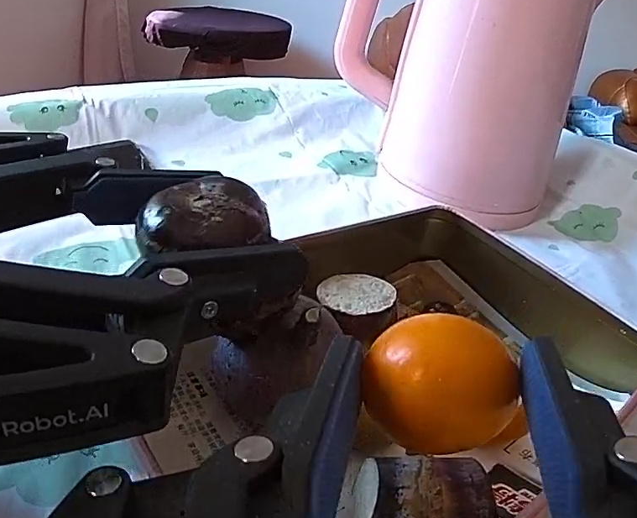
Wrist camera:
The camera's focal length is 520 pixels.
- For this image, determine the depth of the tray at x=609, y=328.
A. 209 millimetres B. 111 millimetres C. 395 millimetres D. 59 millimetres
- A
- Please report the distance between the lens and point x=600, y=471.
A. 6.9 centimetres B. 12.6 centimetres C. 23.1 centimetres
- A
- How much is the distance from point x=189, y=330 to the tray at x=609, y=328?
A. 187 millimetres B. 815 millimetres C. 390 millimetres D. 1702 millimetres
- A
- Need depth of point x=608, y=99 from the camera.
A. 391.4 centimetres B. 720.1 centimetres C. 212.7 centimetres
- C
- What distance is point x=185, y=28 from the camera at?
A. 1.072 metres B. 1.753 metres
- B
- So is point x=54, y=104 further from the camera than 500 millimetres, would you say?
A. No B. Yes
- A
